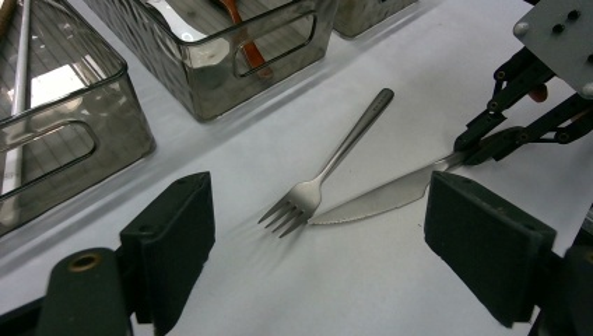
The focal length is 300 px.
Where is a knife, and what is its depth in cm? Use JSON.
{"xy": [400, 192], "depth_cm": 23.7}
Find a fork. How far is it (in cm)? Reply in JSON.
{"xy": [295, 207], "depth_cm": 22.0}
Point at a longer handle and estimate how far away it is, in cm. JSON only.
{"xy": [378, 107], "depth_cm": 27.9}
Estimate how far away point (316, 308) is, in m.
0.186
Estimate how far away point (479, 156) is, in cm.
24.8
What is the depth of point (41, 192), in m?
0.178
